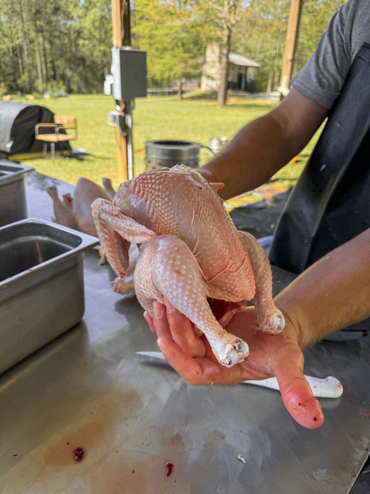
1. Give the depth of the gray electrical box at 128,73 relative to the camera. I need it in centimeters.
Around 302.0 centimeters
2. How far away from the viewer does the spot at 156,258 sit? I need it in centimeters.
Around 113.9 centimeters
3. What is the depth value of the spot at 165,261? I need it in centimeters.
Around 112.4 centimeters
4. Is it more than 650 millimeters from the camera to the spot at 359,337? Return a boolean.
True
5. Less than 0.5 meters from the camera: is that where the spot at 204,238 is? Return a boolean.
False
